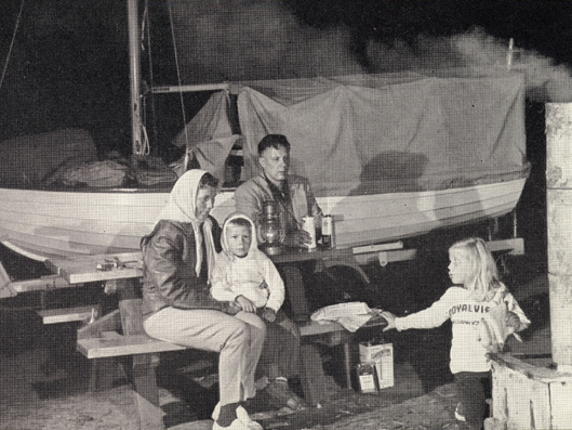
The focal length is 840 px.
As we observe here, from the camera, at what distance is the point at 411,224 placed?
31.9ft

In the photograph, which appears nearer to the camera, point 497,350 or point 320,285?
point 497,350

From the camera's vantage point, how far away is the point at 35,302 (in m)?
11.2

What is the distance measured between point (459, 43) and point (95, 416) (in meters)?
9.10

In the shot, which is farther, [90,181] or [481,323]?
[90,181]

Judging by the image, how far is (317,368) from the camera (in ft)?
19.6

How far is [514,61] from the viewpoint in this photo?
1026cm

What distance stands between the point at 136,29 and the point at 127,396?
492 centimetres

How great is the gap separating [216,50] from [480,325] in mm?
8356

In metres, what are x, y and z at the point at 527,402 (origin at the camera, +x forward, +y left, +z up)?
(4.39, -1.25, -0.97)

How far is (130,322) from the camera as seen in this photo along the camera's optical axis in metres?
5.75

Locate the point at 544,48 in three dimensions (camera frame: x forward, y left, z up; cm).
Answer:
(719, -220, 142)

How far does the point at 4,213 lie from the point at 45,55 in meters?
7.78

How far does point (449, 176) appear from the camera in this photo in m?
9.26

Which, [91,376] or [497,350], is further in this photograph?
[91,376]

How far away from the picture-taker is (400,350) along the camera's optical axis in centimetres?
761

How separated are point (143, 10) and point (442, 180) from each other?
13.9ft

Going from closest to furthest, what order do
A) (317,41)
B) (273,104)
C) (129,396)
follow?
(129,396) < (273,104) < (317,41)

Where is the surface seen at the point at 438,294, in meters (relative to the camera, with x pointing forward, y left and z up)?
(9.75, -1.76, -0.91)

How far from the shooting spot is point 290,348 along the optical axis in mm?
5724

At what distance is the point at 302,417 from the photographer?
5662mm

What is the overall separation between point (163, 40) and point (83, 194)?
23.1ft

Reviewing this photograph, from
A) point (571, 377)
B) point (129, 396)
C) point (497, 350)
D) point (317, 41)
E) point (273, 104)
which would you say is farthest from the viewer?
point (317, 41)
